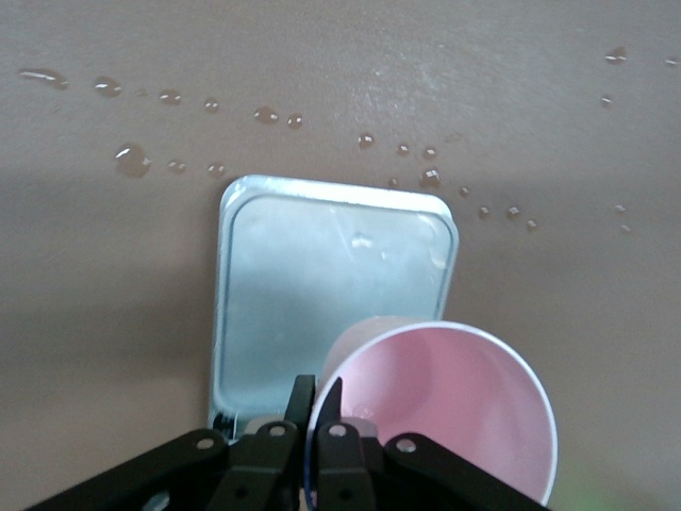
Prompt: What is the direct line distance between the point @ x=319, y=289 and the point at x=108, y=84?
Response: approximately 0.162 m

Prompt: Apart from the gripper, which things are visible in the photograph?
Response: A cup with a pink interior, a flat silvery metallic object and scattered droplets on a greyish surface are visible.

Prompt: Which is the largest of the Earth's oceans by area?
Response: The Pacific Ocean

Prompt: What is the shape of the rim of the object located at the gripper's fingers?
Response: The rim is round.

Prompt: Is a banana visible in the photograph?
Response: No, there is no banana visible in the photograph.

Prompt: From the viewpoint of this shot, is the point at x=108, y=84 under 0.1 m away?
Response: no

